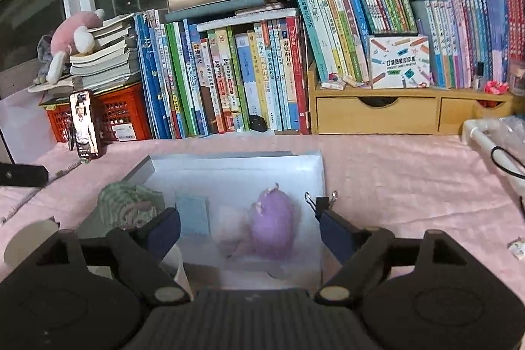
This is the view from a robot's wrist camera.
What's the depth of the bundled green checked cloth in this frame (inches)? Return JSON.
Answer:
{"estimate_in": 12.5}
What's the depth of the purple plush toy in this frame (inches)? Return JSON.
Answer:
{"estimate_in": 10.4}
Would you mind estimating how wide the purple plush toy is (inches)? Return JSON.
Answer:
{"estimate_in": 1.7}
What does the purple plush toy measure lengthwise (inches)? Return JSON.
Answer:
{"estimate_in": 2.8}
